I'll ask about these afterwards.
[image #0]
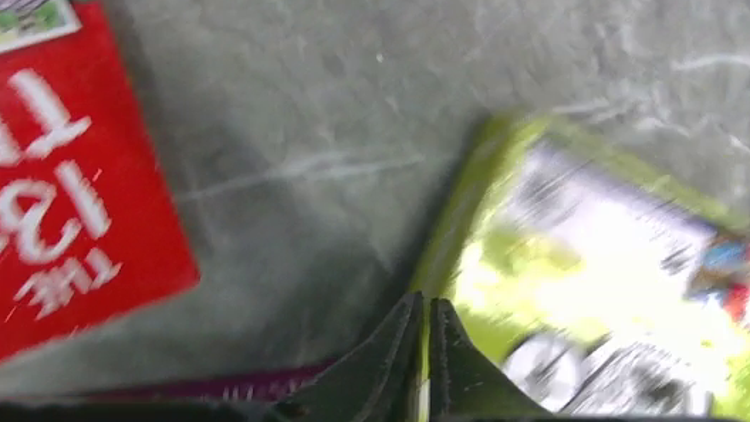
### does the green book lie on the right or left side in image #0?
right

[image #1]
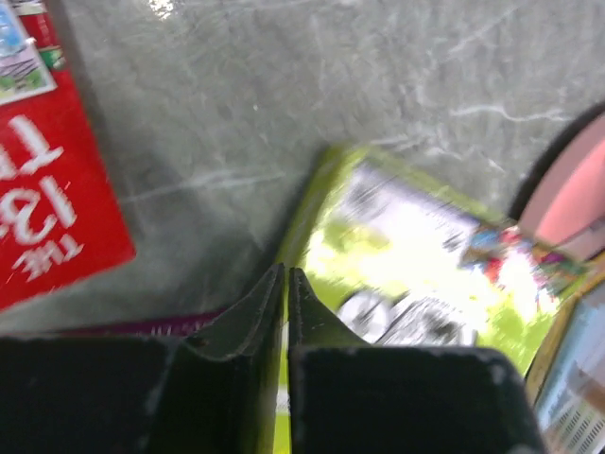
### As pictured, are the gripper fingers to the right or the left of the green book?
left

